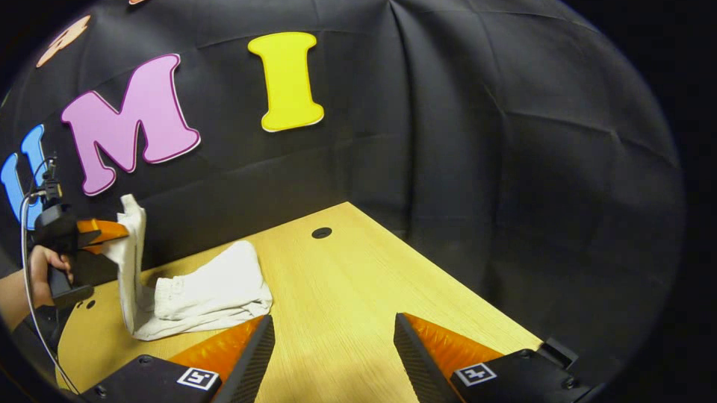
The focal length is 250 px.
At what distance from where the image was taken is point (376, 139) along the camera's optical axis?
734mm

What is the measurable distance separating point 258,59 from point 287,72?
89 millimetres

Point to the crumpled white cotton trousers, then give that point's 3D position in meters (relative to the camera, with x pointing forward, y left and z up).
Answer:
[202,295], at (0.388, 0.326, -0.225)

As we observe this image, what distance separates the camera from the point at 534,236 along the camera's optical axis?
596 mm

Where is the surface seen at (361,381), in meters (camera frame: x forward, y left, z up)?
(0.230, -0.013, -0.267)

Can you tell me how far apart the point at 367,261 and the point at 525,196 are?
0.516 meters

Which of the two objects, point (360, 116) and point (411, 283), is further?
point (360, 116)

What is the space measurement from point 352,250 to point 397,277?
15.1 cm

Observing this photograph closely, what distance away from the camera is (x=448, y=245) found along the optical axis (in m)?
0.829

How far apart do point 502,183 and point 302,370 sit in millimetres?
722

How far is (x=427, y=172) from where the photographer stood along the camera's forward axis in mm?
766

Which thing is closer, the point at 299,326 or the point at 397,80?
the point at 299,326

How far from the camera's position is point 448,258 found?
2.793 ft

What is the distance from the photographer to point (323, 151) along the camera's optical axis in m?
0.688

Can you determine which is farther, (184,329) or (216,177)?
(216,177)

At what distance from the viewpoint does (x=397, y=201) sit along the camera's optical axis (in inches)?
33.56

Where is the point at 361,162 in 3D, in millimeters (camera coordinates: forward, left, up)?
(760, -10, 143)

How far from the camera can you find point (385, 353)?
274mm

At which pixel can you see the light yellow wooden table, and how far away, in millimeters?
(336, 329), 332 millimeters
